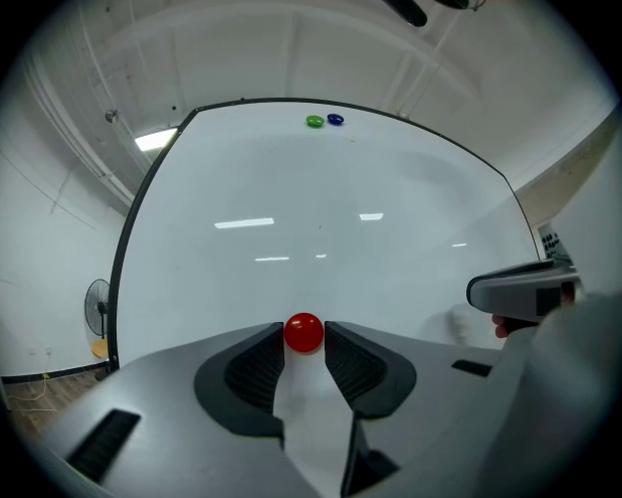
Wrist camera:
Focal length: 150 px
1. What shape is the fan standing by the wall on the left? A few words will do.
Round
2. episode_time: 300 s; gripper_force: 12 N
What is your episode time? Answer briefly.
300 s
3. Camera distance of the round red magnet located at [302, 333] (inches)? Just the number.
4.2
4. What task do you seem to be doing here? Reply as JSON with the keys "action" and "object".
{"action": "placing on or removing from a whiteboard", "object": "round red magnet"}
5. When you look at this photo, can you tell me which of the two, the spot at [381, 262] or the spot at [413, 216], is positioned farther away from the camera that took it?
spot at [413, 216]
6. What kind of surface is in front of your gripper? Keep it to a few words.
A white, glossy whiteboard
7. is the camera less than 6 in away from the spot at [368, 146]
no
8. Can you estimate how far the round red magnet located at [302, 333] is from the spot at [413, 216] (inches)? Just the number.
6.9
